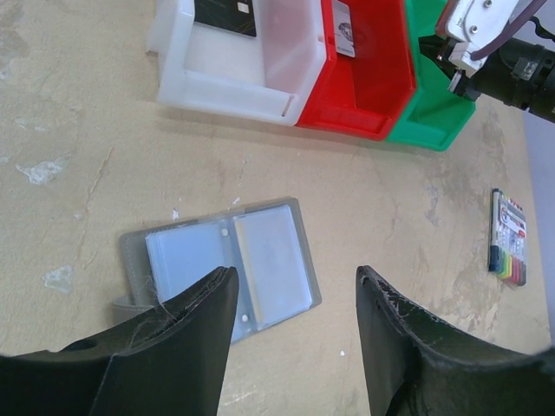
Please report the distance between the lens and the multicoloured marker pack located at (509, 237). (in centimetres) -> 57.5
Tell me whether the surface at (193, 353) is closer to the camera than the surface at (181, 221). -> Yes
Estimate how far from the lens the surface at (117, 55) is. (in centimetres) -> 28.9
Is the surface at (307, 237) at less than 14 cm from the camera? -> No
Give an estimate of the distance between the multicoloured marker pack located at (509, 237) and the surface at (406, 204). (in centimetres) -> 25.8
